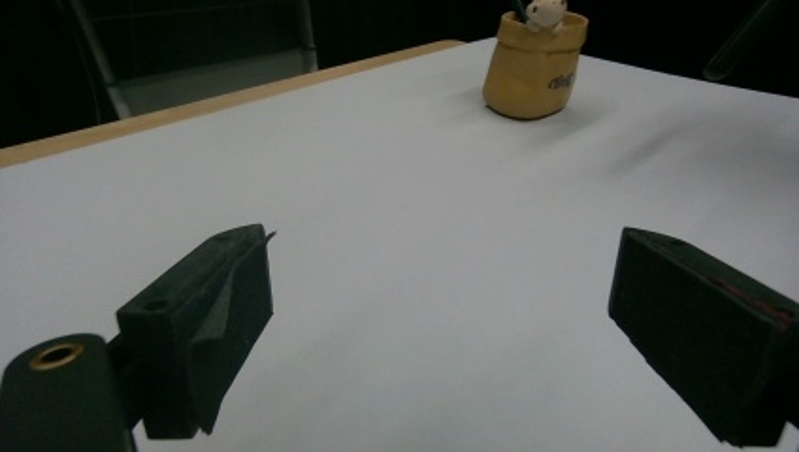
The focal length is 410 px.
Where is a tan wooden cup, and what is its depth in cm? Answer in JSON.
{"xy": [530, 76], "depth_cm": 34.6}
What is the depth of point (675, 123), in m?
0.37
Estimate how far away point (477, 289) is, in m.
0.21
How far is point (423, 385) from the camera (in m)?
0.17
